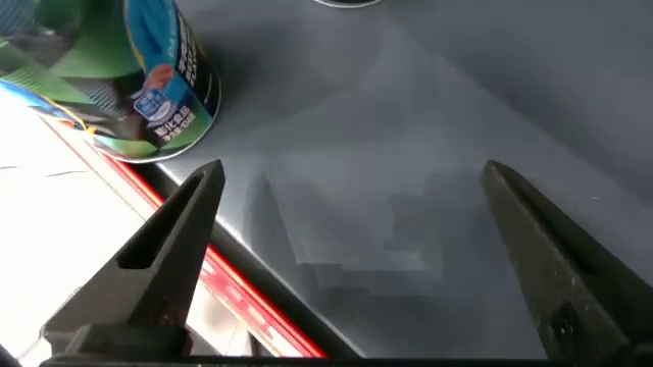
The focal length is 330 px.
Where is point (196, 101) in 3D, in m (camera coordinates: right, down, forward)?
(-0.054, -0.036, 0.143)

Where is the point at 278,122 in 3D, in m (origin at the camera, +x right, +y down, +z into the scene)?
(-0.022, -0.029, 0.158)

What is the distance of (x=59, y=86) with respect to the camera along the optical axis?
9.8 centimetres

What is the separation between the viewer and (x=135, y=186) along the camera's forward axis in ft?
0.507

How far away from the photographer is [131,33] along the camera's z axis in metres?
0.103

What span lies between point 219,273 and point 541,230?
4.76 inches

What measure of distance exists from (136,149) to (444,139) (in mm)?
135

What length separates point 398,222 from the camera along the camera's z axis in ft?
0.486

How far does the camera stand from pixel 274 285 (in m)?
0.142

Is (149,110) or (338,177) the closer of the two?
(149,110)

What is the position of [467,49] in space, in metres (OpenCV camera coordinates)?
(0.072, -0.069, 0.171)

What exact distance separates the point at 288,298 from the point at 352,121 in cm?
8.4

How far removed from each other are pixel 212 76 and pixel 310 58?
0.156 ft

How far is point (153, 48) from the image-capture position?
0.370ft

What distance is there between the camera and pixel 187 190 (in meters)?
0.109

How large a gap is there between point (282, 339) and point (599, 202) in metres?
0.154

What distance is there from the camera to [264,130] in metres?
0.157

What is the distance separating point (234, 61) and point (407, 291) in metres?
0.135

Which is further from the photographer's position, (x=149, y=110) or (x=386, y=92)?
(x=386, y=92)

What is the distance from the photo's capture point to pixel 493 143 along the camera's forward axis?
158mm

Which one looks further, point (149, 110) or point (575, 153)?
point (575, 153)
